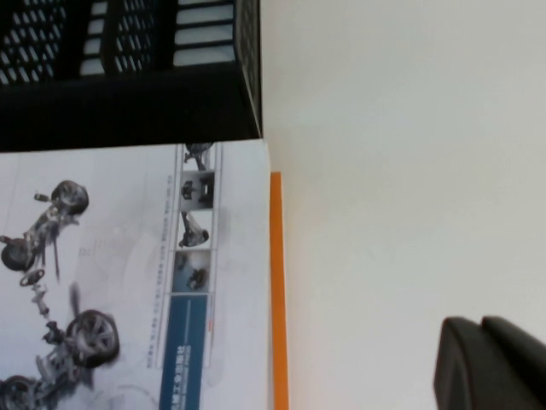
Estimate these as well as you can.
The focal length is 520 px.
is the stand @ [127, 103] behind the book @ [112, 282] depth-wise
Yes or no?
yes
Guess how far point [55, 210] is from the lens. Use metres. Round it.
Somewhere near 0.28 metres.
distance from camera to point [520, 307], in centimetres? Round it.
It's roughly 29 centimetres from the lens.
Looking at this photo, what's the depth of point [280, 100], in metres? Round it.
Maybe 0.37 metres.
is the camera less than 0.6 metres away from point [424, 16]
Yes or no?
yes
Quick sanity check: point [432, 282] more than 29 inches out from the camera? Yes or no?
no
